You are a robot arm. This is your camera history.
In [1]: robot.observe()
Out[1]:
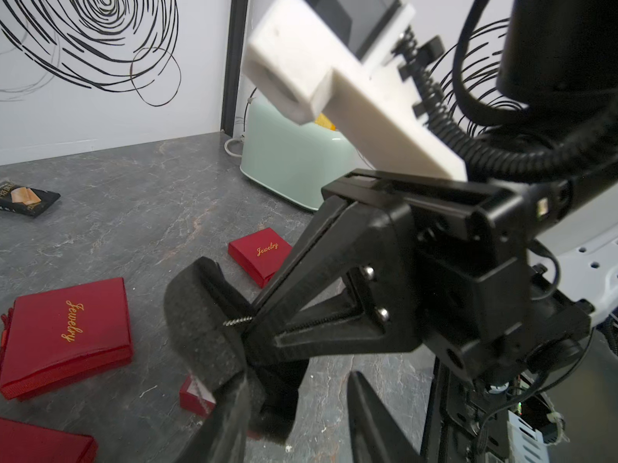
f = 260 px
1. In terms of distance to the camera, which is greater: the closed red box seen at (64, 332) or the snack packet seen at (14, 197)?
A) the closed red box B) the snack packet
B)
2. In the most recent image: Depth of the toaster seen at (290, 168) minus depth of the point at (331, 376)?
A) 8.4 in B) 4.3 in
A)
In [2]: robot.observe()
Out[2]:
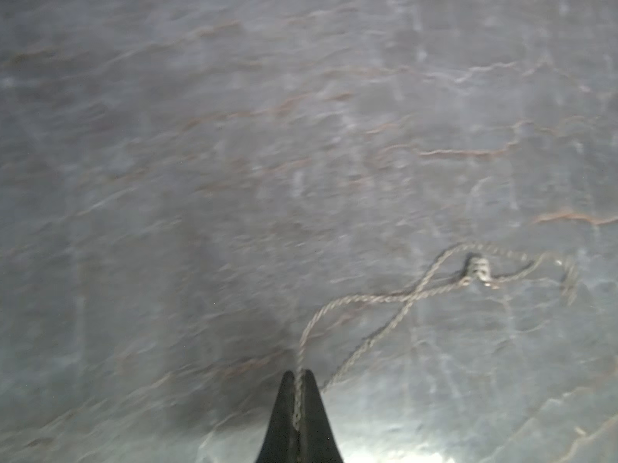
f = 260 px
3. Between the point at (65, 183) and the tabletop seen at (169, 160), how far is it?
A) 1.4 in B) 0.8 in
A)
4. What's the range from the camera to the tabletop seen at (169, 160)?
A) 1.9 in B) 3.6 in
B)
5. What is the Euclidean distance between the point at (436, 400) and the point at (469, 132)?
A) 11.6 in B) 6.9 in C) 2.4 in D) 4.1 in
D)
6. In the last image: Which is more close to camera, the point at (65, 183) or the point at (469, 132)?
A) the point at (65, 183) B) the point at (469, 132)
A)
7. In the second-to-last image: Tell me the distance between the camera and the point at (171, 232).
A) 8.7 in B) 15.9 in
B)
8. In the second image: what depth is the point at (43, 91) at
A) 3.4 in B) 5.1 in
A)
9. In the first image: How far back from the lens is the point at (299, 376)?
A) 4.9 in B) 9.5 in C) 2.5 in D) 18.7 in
A)
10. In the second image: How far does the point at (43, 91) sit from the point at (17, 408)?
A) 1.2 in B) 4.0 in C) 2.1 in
B)
